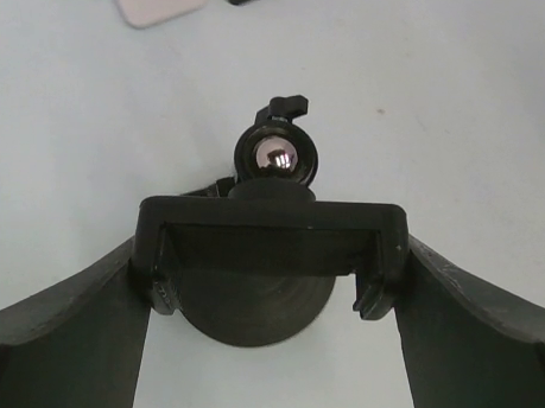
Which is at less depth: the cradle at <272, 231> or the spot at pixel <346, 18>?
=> the cradle at <272, 231>
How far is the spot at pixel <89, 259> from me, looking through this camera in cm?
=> 30.6 cm
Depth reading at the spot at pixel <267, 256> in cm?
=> 13.4 cm
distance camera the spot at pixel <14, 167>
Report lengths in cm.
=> 31.6 cm
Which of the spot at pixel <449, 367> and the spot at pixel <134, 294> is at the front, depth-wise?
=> the spot at pixel <449, 367>
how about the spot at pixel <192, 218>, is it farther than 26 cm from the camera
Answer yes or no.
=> no
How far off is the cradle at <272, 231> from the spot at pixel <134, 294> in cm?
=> 3.9 cm
